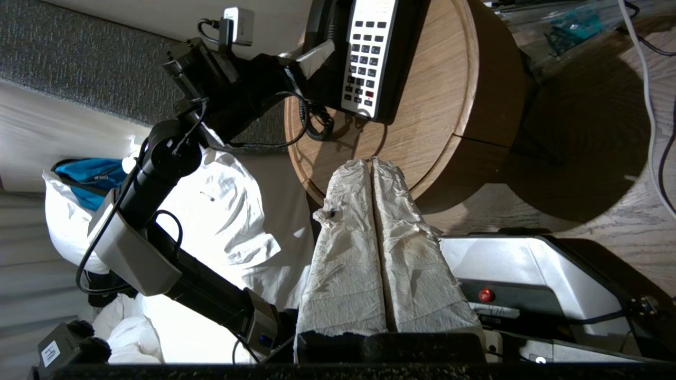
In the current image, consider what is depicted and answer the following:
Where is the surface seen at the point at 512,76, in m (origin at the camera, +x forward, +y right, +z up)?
(0.456, 0.238, 0.154)

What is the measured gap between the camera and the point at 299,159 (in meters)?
0.687

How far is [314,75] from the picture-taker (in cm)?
50.3

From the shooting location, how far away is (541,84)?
882 mm

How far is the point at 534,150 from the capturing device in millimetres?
885

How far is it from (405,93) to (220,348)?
940 mm

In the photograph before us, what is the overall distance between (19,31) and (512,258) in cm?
111.1

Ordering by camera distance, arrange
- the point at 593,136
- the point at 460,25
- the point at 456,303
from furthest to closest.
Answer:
the point at 593,136
the point at 460,25
the point at 456,303

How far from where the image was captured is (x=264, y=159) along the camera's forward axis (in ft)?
3.282

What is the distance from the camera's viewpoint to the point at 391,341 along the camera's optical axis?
66mm

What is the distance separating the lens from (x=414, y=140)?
0.474m

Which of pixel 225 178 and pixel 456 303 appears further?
pixel 225 178

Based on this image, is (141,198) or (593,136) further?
(593,136)

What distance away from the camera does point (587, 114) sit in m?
0.793

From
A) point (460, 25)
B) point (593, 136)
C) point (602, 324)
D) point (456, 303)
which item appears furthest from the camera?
point (593, 136)

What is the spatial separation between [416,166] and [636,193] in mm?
590

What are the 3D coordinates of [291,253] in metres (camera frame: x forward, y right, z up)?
(1.008, -0.136, -0.189)

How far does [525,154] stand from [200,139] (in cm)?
82.5

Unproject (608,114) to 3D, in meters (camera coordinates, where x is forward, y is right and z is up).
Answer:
(0.759, 0.620, 0.172)

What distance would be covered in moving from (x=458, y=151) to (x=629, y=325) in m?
0.462

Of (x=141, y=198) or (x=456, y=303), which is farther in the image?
(x=141, y=198)

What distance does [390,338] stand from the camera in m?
0.067

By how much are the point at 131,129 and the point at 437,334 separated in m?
1.098
